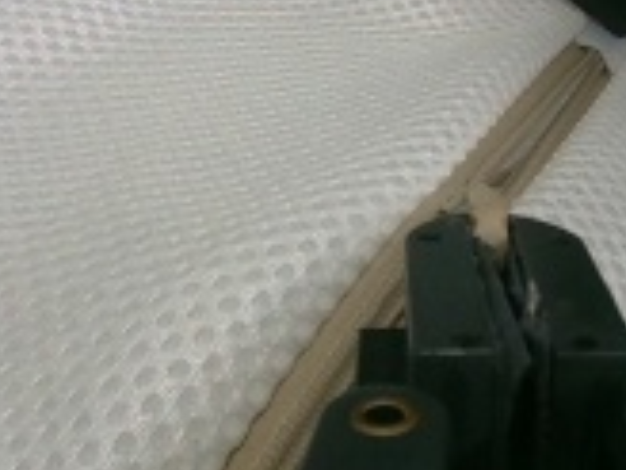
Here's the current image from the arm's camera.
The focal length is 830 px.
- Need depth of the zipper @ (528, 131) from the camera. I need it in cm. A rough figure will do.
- 18 cm
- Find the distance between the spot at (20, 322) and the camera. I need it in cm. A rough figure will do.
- 13 cm
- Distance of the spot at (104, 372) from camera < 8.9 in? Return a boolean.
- true
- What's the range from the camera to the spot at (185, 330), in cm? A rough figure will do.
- 12 cm
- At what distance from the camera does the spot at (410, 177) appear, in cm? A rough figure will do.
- 16 cm
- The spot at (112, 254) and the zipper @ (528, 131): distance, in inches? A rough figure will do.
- 4 in
